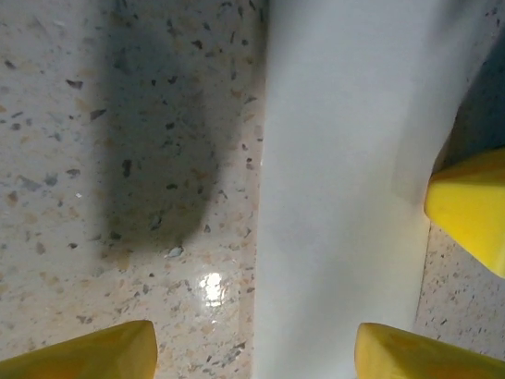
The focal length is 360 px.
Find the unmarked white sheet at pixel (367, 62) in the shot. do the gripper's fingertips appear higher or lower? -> lower
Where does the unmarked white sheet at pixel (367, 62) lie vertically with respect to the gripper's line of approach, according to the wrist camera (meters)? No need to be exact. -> up by 0.06
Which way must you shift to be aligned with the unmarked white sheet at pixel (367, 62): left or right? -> right
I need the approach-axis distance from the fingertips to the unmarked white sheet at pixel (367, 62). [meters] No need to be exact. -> 0.06
